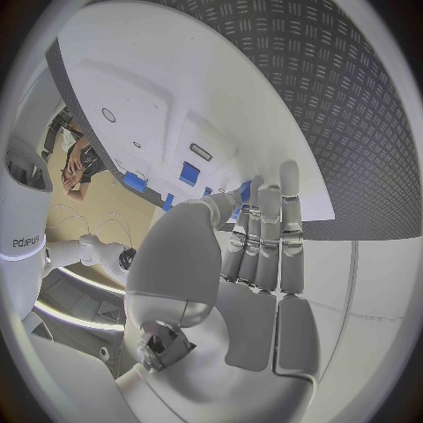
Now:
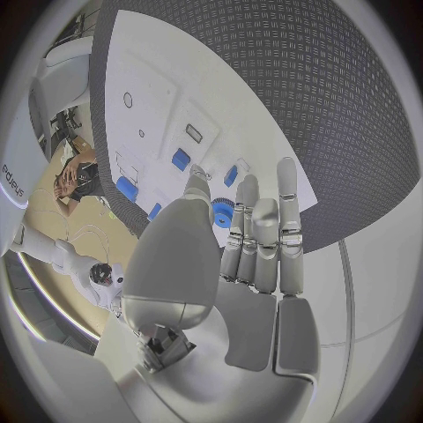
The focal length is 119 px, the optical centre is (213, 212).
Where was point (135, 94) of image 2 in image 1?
[114, 110]
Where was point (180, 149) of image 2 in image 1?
[186, 162]
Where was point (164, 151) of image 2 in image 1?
[168, 157]
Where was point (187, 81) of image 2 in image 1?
[180, 87]
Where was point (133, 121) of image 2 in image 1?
[123, 133]
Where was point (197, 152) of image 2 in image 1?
[208, 168]
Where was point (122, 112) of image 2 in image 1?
[106, 125]
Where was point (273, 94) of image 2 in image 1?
[316, 119]
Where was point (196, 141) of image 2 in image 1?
[204, 159]
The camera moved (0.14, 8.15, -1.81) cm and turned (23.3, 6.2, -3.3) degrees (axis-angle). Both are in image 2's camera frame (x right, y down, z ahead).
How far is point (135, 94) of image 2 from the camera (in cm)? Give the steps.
Same point in image 1: (114, 110)
Lens distortion: too large to triangulate
Estimated depth: about 12.1 cm
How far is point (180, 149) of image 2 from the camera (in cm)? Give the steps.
Same point in image 1: (186, 162)
Lens distortion: too large to triangulate
Estimated depth: about 16.1 cm
